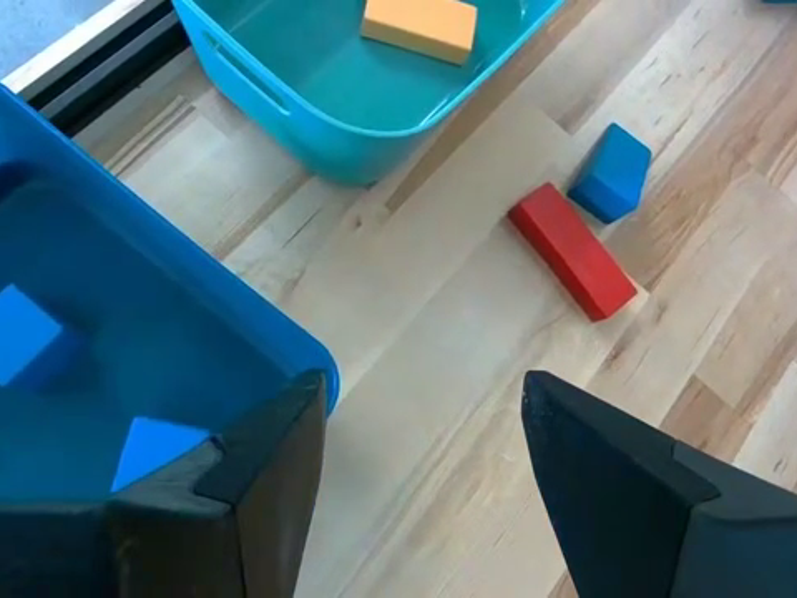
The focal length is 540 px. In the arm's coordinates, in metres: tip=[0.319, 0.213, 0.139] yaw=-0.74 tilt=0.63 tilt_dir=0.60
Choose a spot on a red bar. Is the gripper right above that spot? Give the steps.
Red bar: pixel (572, 251)
Where the gripper would land: (357, 427)
Offset right in the picture: about 0.109 m
Offset up in the picture: about 0.087 m
Picture right, in the arm's axes = (cos(yaw), sin(yaw)) = (cos(-0.74), sin(-0.74)) = (0.738, -0.674)
Picture up, in the arm's axes = (-sin(yaw), cos(yaw)) = (0.674, 0.738)
Move = offset right * picture right + offset up * picture up = 0.109 * (0.738, -0.674) + 0.087 * (0.674, 0.738) = (0.139, -0.009) m
Target = tip + move = (0.319, 0.213) + (0.139, -0.009) = (0.458, 0.204) m
Distance to move = sqrt(0.139^2 + (-0.009)^2) = 0.139 m
Lined up (within 0.02 m)? 0.139 >= 0.02, so no
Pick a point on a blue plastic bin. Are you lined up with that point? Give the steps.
Blue plastic bin: pixel (100, 216)
Where the gripper would land: (357, 427)
Offset right in the picture: about -0.122 m
Offset up in the picture: about 0.095 m
Picture right, in the arm's axes = (cos(yaw), sin(yaw)) = (cos(-0.74), sin(-0.74)) = (0.738, -0.674)
Picture up, in the arm's axes = (-sin(yaw), cos(yaw)) = (0.674, 0.738)
Move = offset right * picture right + offset up * picture up = -0.122 * (0.738, -0.674) + 0.095 * (0.674, 0.738) = (-0.026, 0.152) m
Target = tip + move = (0.319, 0.213) + (-0.026, 0.152) = (0.293, 0.365) m
Distance to move = sqrt((-0.026)^2 + 0.152^2) = 0.154 m
Lined up (within 0.02 m)? 0.154 >= 0.02, so no
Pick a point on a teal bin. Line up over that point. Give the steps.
Teal bin: pixel (332, 123)
Where the gripper would land: (357, 427)
Offset right in the picture: about -0.019 m
Offset up in the picture: about 0.106 m
Picture right, in the arm's axes = (cos(yaw), sin(yaw)) = (cos(-0.74), sin(-0.74)) = (0.738, -0.674)
Picture up, in the arm's axes = (-sin(yaw), cos(yaw)) = (0.674, 0.738)
Move = offset right * picture right + offset up * picture up = -0.019 * (0.738, -0.674) + 0.106 * (0.674, 0.738) = (0.057, 0.091) m
Target = tip + move = (0.319, 0.213) + (0.057, 0.091) = (0.376, 0.304) m
Distance to move = sqrt(0.057^2 + 0.091^2) = 0.107 m
Already lined up (within 0.02 m)? 0.107 >= 0.02, so no
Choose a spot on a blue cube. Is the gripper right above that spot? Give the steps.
Blue cube: pixel (615, 171)
Where the gripper would land: (357, 427)
Offset right in the picture: about 0.135 m
Offset up in the picture: about 0.133 m
Picture right, in the arm's axes = (cos(yaw), sin(yaw)) = (cos(-0.74), sin(-0.74)) = (0.738, -0.674)
Picture up, in the arm's axes = (-sin(yaw), cos(yaw)) = (0.674, 0.738)
Move = offset right * picture right + offset up * picture up = 0.135 * (0.738, -0.674) + 0.133 * (0.674, 0.738) = (0.189, 0.007) m
Target = tip + move = (0.319, 0.213) + (0.189, 0.007) = (0.508, 0.220) m
Distance to move = sqrt(0.189^2 + 0.007^2) = 0.189 m
Lined up (within 0.02 m)? 0.189 >= 0.02, so no
